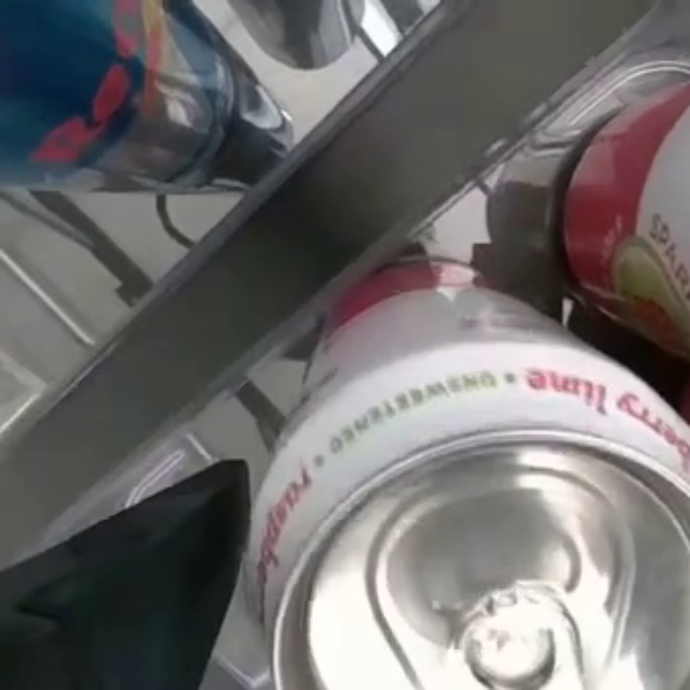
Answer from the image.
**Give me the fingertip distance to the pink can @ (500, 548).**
approximately 3.1 cm

